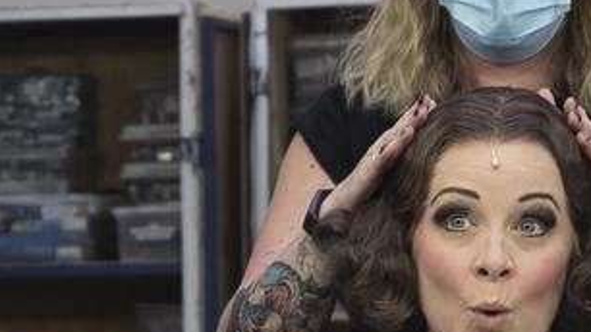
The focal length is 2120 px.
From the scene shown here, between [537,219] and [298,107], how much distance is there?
3433mm

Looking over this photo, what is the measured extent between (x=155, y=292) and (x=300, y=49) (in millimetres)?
765

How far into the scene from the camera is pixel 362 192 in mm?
1687

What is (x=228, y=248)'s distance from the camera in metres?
5.07

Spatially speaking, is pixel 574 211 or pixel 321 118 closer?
pixel 574 211

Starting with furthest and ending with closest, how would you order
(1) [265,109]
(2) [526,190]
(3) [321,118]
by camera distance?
(1) [265,109] → (3) [321,118] → (2) [526,190]

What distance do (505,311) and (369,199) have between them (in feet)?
0.52

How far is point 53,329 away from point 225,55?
0.93 metres

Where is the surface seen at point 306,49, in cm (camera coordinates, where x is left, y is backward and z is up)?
(-3, -504, 28)

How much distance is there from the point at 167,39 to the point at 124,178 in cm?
43

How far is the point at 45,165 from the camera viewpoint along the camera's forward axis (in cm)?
518

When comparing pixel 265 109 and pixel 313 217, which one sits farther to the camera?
pixel 265 109

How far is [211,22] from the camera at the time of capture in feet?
16.3

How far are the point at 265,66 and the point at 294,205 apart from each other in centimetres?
295

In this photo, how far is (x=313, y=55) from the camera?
199 inches

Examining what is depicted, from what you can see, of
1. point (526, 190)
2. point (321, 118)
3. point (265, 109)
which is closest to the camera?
point (526, 190)

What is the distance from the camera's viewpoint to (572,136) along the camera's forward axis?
1.67 m

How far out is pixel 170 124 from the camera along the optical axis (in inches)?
204

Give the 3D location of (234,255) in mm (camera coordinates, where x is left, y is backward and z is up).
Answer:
(147, -5128, -218)

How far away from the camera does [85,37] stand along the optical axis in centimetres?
544

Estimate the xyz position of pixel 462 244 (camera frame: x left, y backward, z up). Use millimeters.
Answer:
(-127, -1621, -60)

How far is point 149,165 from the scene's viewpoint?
515cm

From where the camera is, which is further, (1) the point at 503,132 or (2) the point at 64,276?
(2) the point at 64,276
